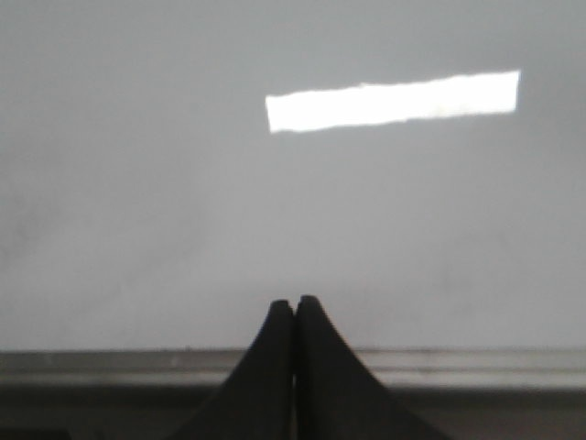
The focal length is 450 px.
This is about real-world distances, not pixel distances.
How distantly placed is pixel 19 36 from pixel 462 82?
30.1 centimetres

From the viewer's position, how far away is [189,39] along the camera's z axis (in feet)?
0.978

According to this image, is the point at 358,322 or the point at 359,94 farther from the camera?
the point at 359,94

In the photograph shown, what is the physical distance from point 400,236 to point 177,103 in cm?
16.3

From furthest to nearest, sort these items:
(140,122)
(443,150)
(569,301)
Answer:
(140,122)
(443,150)
(569,301)

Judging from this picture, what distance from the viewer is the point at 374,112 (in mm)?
268

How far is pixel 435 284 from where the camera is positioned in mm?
239

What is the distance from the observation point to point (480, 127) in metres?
0.256

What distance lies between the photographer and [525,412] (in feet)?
0.754

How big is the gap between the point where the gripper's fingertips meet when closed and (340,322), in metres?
0.129

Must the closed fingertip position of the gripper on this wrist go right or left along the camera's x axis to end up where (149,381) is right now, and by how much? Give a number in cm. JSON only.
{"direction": "left", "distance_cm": 8.0}

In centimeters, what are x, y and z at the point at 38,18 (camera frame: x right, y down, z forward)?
(-18.2, -13.5, 32.0)

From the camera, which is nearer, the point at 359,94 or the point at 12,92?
the point at 359,94

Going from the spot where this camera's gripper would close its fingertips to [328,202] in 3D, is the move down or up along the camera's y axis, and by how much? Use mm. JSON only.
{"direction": "up", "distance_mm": 37}

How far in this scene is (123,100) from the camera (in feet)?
0.966

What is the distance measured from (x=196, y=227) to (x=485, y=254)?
0.162m

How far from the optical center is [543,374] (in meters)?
0.218

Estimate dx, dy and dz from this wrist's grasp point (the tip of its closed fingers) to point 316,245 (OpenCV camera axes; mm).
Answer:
(10, -12, 136)

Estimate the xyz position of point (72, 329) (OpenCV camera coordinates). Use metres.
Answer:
(-0.129, 0.069, 0.261)

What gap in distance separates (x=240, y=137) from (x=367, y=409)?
8.89 inches

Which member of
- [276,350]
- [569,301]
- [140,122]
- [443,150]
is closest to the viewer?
[276,350]

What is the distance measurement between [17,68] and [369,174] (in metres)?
0.253

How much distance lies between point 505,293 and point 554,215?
0.162ft

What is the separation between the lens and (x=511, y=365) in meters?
0.223

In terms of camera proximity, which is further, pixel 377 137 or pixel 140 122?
pixel 140 122

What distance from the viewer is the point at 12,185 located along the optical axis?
0.291m

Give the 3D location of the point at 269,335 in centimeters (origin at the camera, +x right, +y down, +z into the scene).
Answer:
(-0.6, 2.6, 9.3)
